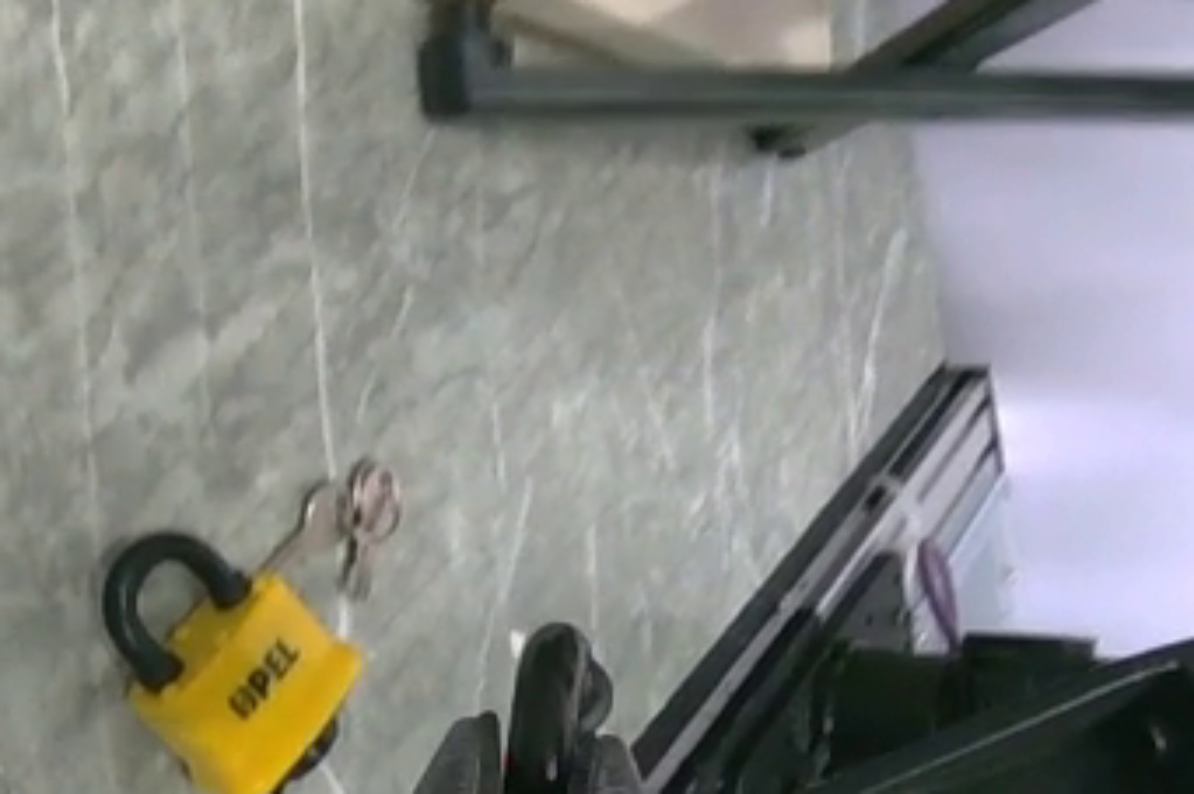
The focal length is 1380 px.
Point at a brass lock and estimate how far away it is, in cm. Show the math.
Pixel: (243, 690)
Opposite edges: (117, 557), (320, 760)
Apparent size = sqrt((320 - 117)^2 + (760 - 557)^2) = 287 px
Physical size ≈ 7.0 cm
Depth = focal length * physical size / apparent size = 1380 * 7.0 / 287 = 33.7 cm
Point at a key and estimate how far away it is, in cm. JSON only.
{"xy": [320, 526], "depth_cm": 37.5}
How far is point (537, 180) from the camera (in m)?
0.45
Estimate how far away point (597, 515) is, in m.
0.49
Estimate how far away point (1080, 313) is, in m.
0.79
